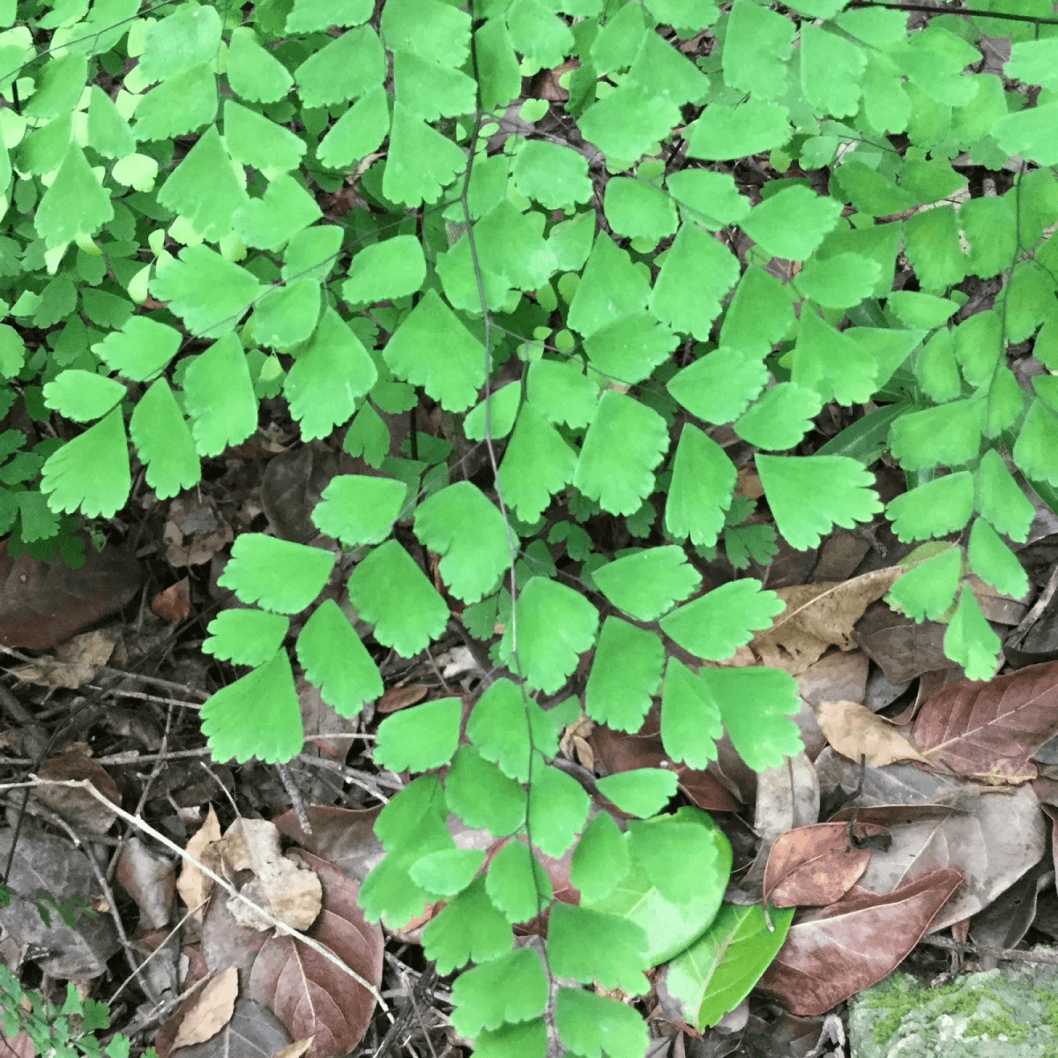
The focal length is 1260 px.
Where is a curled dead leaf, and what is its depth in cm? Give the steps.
Pixel: (863, 734)
Edges: (816, 710), (923, 763)
Apparent size = sqrt((923 - 816)^2 + (763 - 710)^2) = 119 px
Actual size ≈ 3.2 cm
Distance from the camera = focal length * actual size / apparent size = 1260 * 3.2 / 119 = 33.9 cm
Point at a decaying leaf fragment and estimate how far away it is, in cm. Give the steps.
Pixel: (819, 619)
Edges: (760, 658), (900, 566)
Apparent size = sqrt((900 - 760)^2 + (658 - 566)^2) = 168 px
Actual size ≈ 4.7 cm
Distance from the camera = focal length * actual size / apparent size = 1260 * 4.7 / 168 = 35.2 cm
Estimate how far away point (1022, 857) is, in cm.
31.5
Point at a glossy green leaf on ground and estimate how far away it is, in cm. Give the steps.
Pixel: (661, 910)
Edges: (638, 925), (723, 834)
Apparent size = sqrt((723 - 638)^2 + (925 - 834)^2) = 125 px
Actual size ≈ 3.1 cm
Distance from the camera = focal length * actual size / apparent size = 1260 * 3.1 / 125 = 31.2 cm
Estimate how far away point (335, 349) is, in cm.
25.0
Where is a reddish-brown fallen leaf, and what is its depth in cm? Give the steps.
Pixel: (854, 941)
Edges: (771, 993), (959, 874)
Apparent size = sqrt((959 - 771)^2 + (993 - 874)^2) = 222 px
Actual size ≈ 5.5 cm
Distance from the camera = focal length * actual size / apparent size = 1260 * 5.5 / 222 = 31.2 cm
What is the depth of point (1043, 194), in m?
0.267
